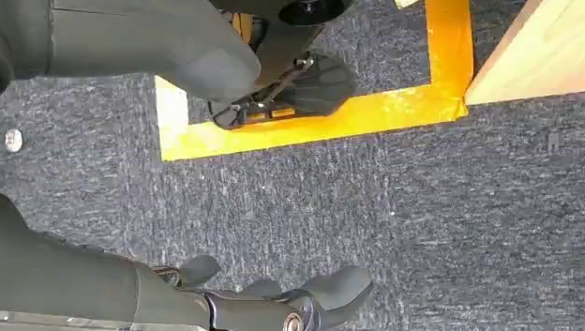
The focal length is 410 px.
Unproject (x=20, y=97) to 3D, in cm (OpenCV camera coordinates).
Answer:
(-54.7, -13.6, 77.7)

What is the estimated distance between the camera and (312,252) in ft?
2.12

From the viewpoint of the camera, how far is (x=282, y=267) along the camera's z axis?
65.3 cm

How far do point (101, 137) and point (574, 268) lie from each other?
0.79 metres

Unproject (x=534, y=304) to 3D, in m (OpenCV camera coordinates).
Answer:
(0.343, 0.198, 0.591)

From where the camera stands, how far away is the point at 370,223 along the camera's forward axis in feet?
2.09

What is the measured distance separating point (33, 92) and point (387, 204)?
2.316 ft

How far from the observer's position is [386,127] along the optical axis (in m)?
0.65

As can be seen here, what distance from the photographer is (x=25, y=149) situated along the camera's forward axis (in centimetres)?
76.5

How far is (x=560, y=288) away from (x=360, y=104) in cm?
38.6

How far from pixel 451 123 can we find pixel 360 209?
7.39 inches

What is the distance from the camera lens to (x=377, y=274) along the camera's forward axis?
629 millimetres

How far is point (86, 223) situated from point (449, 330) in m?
0.64

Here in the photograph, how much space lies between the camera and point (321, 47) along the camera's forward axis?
67.5 cm

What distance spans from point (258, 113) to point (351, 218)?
0.23m

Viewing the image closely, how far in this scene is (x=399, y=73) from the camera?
2.126 ft

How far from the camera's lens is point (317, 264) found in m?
0.65

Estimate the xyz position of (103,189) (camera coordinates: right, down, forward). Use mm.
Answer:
(-351, 45, 726)
